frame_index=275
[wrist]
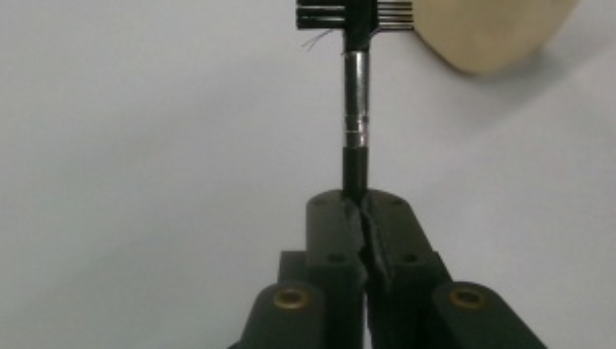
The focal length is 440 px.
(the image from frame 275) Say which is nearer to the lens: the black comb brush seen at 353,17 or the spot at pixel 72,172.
black comb brush seen at 353,17
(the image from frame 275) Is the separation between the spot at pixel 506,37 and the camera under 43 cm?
yes
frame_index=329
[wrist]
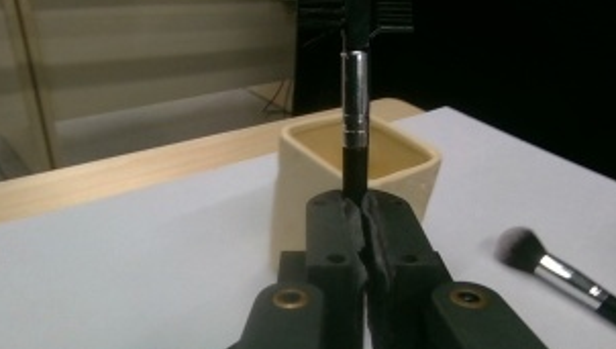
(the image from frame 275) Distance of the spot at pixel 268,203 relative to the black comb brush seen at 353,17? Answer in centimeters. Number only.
11.6
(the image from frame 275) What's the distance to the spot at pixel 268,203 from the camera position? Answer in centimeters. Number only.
19.8
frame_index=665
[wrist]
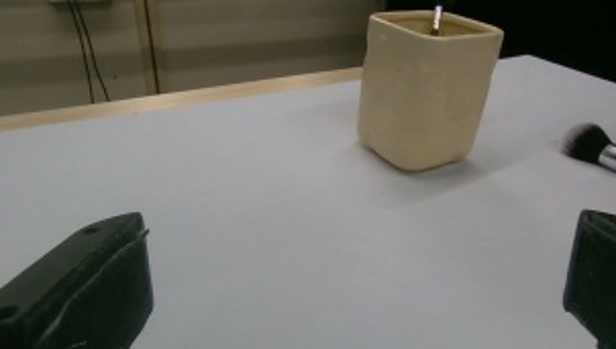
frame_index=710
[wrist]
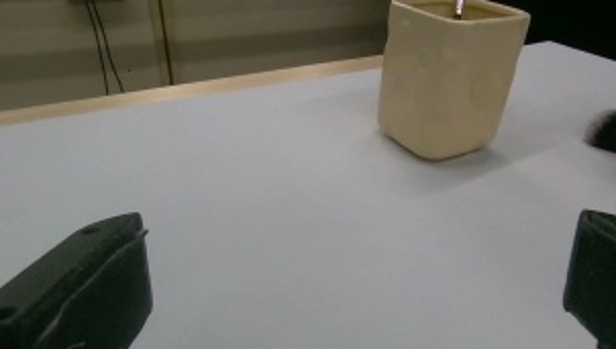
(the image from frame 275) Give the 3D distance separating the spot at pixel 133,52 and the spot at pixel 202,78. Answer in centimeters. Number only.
4.2
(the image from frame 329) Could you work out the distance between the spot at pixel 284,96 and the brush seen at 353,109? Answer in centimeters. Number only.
220.4
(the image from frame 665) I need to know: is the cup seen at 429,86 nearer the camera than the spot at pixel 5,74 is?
yes
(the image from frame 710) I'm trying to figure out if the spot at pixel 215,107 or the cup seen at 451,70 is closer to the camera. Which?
cup seen at 451,70
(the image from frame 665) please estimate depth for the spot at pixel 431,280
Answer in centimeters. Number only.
25.2
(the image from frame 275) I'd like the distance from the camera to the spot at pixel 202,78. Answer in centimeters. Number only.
23.6
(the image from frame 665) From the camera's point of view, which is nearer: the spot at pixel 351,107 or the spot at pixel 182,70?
spot at pixel 351,107
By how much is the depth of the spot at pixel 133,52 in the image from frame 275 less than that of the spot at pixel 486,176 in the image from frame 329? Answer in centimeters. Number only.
25.4
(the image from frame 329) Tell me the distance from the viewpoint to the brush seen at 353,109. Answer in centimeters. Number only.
10.6
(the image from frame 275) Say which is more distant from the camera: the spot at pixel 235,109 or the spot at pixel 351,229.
spot at pixel 235,109
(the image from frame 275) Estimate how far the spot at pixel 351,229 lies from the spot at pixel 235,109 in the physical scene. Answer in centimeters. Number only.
14.7
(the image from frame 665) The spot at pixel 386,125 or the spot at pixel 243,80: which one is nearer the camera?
spot at pixel 386,125
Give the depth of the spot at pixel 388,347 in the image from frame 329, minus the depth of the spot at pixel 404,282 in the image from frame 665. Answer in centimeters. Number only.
-17.1
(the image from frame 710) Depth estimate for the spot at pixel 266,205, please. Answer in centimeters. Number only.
29.7
